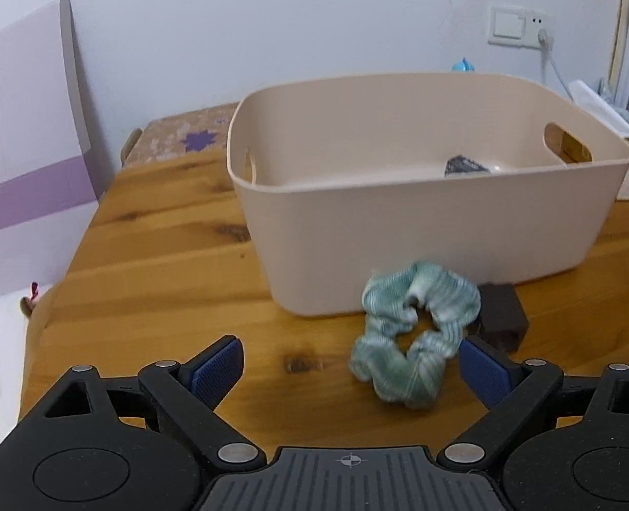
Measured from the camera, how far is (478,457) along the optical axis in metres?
0.057

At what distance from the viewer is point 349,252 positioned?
220 mm

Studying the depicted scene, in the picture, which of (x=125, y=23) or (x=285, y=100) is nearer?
(x=285, y=100)

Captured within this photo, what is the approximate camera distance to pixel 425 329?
0.838 ft

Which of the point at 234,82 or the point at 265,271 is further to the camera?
the point at 234,82

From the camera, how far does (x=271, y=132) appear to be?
0.358 m

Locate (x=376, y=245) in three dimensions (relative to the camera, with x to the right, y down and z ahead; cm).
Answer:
(3.5, -0.5, 21.7)

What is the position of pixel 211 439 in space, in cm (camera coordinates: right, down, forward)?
(-2.1, 3.6, 6.7)

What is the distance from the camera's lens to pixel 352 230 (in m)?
0.208

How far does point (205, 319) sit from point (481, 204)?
21.5 centimetres

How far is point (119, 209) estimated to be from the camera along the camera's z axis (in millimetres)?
430

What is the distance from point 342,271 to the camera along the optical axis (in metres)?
0.232

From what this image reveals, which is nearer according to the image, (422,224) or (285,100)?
(422,224)

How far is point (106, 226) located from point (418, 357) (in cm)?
37.2

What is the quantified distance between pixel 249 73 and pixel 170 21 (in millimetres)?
179

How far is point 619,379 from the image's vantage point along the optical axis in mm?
72

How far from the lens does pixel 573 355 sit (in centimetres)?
22.3

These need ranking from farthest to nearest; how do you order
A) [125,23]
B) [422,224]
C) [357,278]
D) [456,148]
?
[125,23] → [456,148] → [357,278] → [422,224]

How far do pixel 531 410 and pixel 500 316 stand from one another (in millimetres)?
170

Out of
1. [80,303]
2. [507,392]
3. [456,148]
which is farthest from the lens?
[456,148]

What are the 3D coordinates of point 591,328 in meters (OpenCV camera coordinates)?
(0.212, 0.058, 0.236)

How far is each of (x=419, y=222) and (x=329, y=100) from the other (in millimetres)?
202

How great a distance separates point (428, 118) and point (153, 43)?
51.3 cm
